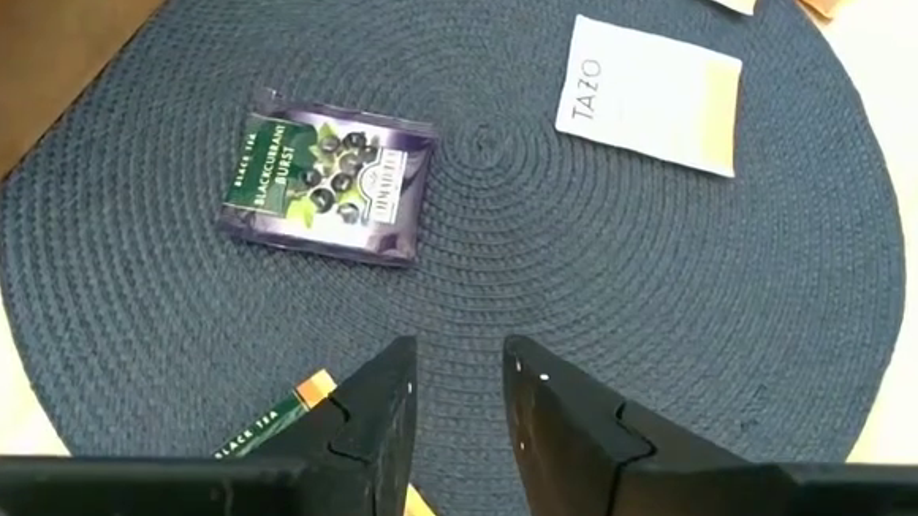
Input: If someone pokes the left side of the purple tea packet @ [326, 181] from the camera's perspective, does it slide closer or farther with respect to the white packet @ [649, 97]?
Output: closer
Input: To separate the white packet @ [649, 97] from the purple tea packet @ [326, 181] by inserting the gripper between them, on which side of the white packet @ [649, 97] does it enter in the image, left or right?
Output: left
